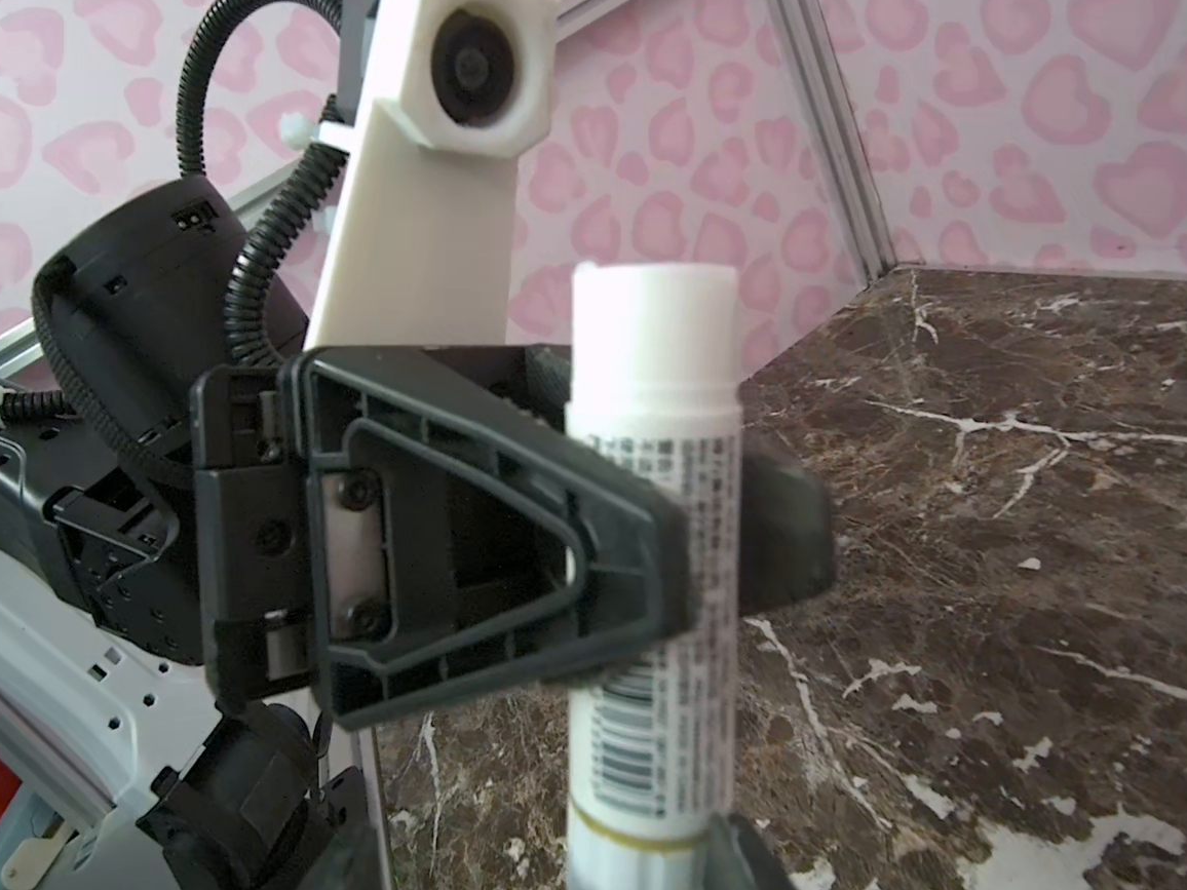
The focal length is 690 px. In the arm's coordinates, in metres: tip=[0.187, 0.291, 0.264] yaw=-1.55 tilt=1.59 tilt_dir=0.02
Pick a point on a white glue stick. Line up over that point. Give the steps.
White glue stick: at (654, 740)
Spot straight below the gripper: (577, 863)
Gap right in the image ≈ 0.018 m
Gap up in the image ≈ 0.004 m
Image right, in the arm's axes = (cos(yaw), sin(yaw)) = (cos(-1.55), sin(-1.55)) = (0.021, -1.000)
Image up, in the arm's axes = (-sin(yaw), cos(yaw)) = (1.000, 0.021)
Move = gap right · image right + gap up · image up = 0.018 · (0.021, -1.000) + 0.004 · (1.000, 0.021) = (0.004, -0.018) m
New position = tip + move = (0.187, 0.291) + (0.004, -0.018) = (0.191, 0.273) m
Distance to move = √(0.004² + (-0.018)²) = 0.018 m
Lined up to begin with (within 0.02 m)? 0.018 < 0.02, so yes
